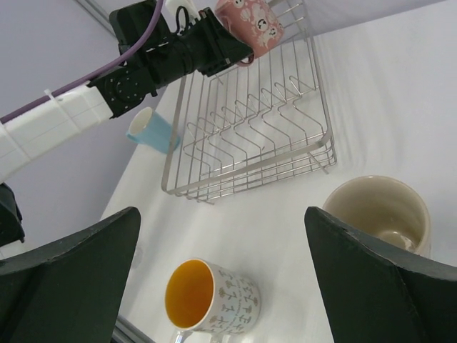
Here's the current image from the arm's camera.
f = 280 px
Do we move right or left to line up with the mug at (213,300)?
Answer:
left
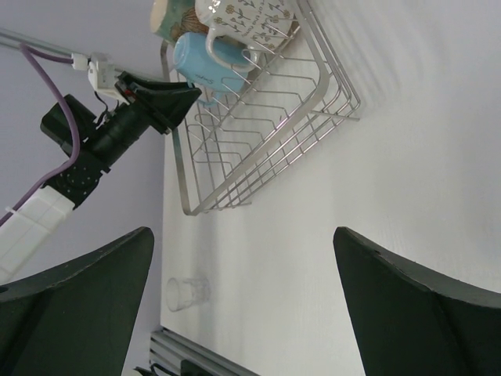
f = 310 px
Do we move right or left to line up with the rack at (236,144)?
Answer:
left
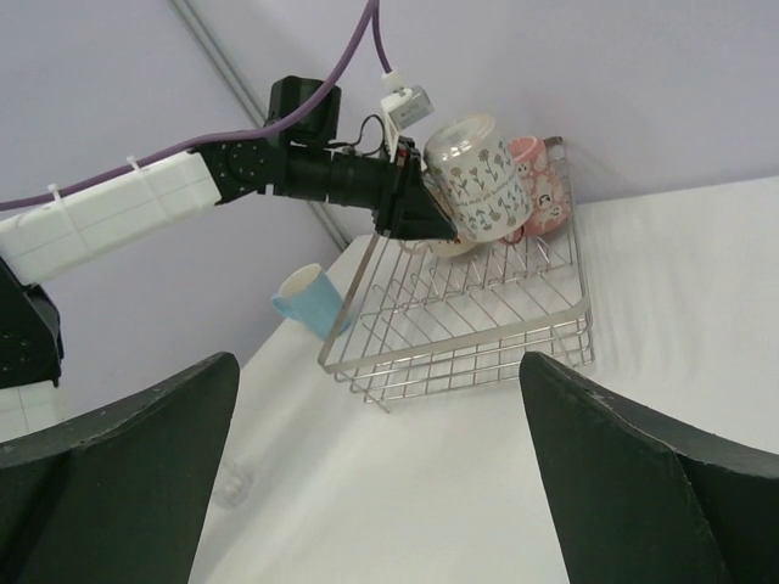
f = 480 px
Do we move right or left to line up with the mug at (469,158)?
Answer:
right
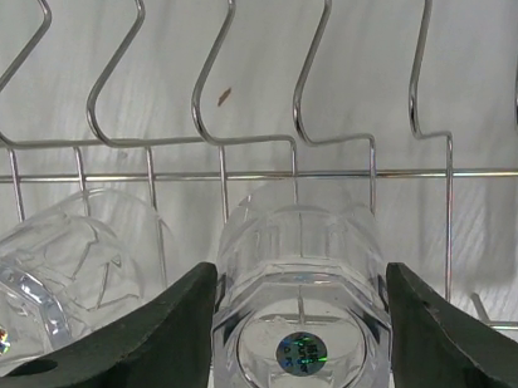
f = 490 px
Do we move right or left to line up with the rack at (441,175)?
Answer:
right
